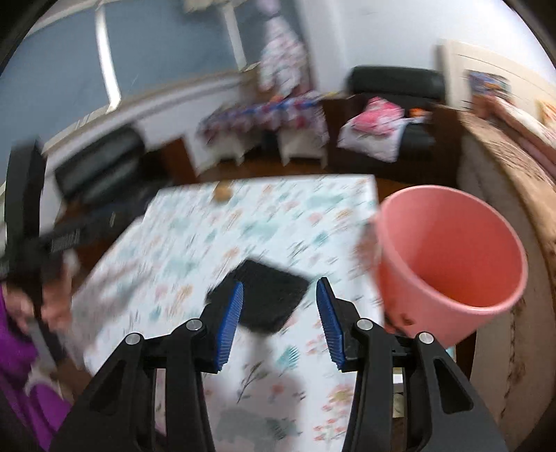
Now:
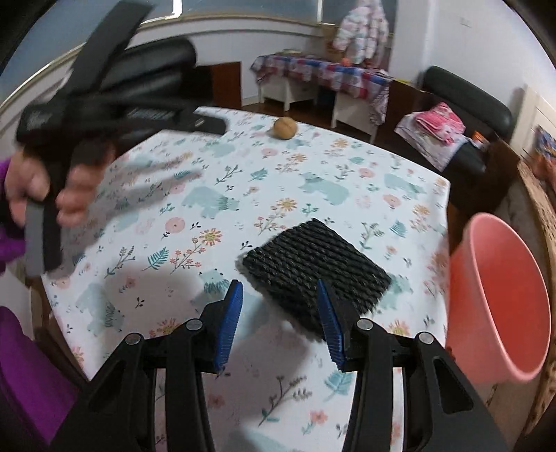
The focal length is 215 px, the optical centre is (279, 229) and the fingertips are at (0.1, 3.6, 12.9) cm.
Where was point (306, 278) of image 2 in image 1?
[250, 299]
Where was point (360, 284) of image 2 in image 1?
[288, 292]
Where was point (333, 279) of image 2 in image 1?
[269, 294]
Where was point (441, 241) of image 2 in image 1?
[363, 232]
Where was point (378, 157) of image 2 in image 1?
[301, 186]
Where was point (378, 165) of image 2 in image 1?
[302, 193]
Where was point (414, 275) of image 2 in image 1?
[338, 268]
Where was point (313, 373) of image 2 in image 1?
[267, 357]
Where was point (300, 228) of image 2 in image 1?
[241, 267]
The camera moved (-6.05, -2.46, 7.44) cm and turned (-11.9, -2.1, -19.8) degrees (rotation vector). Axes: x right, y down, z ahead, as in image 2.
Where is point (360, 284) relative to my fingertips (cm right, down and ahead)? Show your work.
In image 1: (288, 292)
Lens distortion: too large to triangulate
Depth by eye: about 15.0 cm
Right of the camera: about 6.2 cm
Down from the camera: about 4.2 cm
Offset = (right, down, depth) - fingertips = (6.2, 4.2, 15.0) - (0.1, 3.6, 12.9) = (6.1, 0.6, 2.1) cm
Between the fingers? no
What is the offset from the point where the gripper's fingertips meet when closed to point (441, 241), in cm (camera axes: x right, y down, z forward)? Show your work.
In image 1: (363, 232)
Lens distortion: too large to triangulate
Depth by eye: about 18.8 cm
Right of the camera: about 18.1 cm
Down from the camera: about 1.4 cm
Offset = (right, down, depth) - fingertips = (18.1, 1.4, 18.8) - (0.1, 3.6, 12.9) = (18.0, -2.2, 5.9) cm
Between the fingers? no
